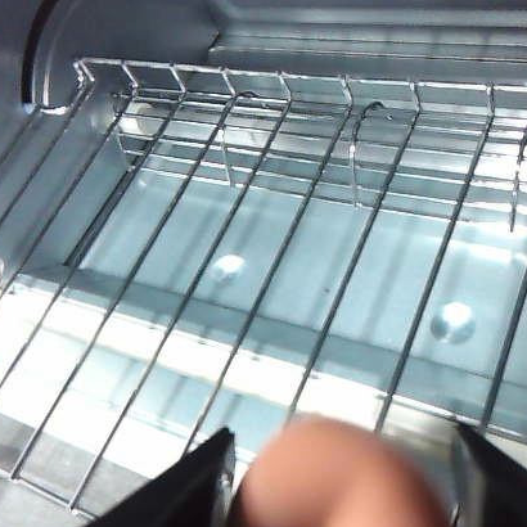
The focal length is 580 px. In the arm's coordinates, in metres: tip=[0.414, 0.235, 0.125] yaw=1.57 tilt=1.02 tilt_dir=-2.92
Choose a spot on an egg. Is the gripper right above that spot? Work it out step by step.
Egg: pixel (338, 514)
Going straight down, the gripper lands at: (346, 444)
Error right in the picture ≈ 0.008 m
Error up in the picture ≈ -0.022 m
Picture right, in the arm's axes = (cos(yaw), sin(yaw)) = (cos(1.57), sin(1.57)) = (0.001, 1.000)
Picture up, in the arm's axes = (-sin(yaw), cos(yaw)) = (-1.000, 0.001)
Move = error right * picture right + error up * picture up = 0.008 * (0.001, 1.000) + (-0.022) * (-1.000, 0.001) = (0.022, 0.008) m
New position = tip + move = (0.414, 0.235) + (0.022, 0.008) = (0.436, 0.243) m
Length of the move = sqrt(0.022^2 + 0.008^2) = 0.023 m
Lined up (within 0.02 m)? 0.023 >= 0.02, so no
